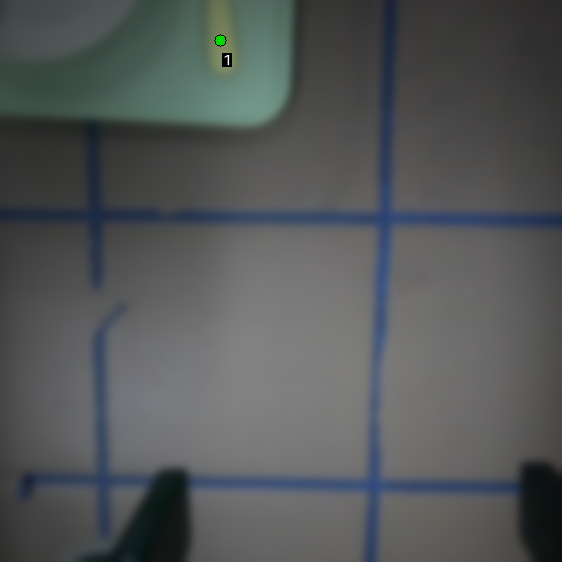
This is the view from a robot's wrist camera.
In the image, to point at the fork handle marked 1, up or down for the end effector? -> up
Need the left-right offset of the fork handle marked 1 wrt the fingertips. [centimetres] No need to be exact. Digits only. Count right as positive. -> -9
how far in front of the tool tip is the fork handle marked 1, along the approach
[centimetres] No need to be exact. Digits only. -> 30
